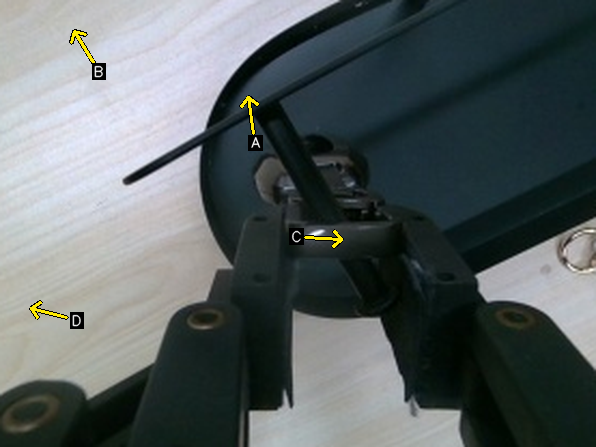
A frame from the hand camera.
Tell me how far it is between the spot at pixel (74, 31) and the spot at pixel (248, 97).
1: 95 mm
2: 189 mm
1: 95 mm
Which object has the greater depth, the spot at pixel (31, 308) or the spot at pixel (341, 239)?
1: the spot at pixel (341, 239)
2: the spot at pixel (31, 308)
2: the spot at pixel (31, 308)
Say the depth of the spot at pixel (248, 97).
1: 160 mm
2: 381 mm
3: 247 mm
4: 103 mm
3: 247 mm
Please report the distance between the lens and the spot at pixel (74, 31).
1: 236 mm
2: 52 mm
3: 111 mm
1: 236 mm
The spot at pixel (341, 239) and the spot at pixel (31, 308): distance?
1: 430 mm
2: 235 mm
2: 235 mm
